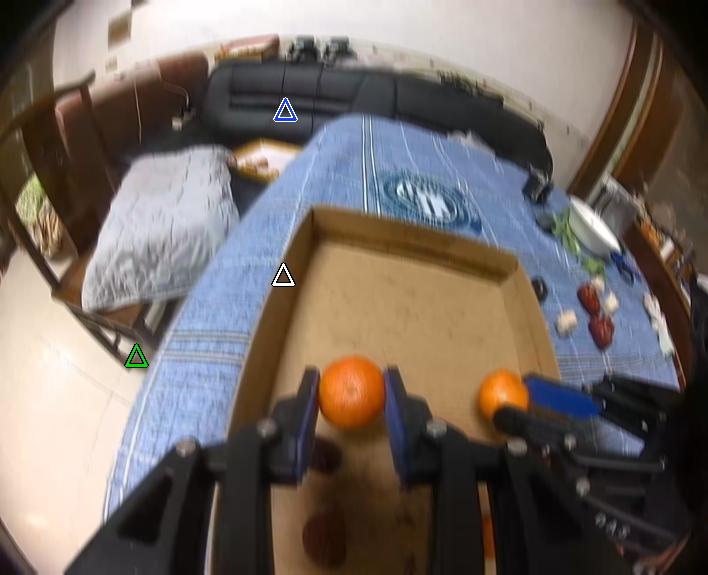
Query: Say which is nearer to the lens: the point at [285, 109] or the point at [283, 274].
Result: Should be the point at [283, 274].
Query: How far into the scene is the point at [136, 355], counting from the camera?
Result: About 75.3 centimeters from the camera.
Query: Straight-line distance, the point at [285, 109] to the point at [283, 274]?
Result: The distance is about 120.2 centimeters.
